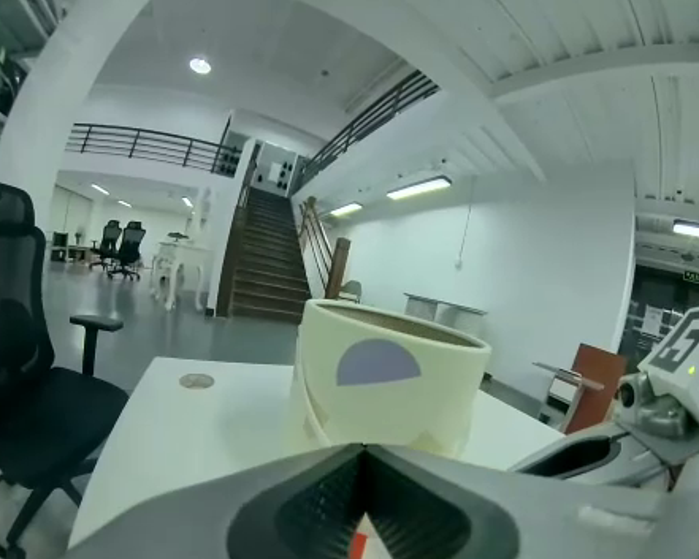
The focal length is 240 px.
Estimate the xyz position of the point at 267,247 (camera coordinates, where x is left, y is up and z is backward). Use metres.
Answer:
(1.346, 0.543, -3.889)

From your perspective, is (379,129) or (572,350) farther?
(379,129)

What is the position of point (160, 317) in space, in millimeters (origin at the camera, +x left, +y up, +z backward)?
(1867, -303, -2016)

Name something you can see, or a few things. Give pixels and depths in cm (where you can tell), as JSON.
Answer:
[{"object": "container", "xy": [389, 385], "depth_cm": 13.3}, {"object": "chair", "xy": [0, 346]}, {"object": "red block", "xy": [355, 551]}]

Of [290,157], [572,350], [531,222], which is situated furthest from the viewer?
[290,157]

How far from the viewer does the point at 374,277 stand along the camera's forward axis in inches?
162.97

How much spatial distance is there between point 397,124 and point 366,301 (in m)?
2.737

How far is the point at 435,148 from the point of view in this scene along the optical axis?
249.2cm

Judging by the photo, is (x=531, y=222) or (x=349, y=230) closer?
(x=531, y=222)

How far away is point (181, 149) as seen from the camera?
4913 mm

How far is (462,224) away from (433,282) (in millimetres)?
854

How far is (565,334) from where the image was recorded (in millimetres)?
1713

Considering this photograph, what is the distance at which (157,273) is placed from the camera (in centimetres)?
261.8

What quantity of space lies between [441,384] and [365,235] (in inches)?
179.36

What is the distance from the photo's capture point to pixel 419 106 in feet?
7.291

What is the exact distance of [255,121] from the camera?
19.022 feet

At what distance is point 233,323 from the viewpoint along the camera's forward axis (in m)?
2.363

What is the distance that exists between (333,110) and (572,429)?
740.1cm
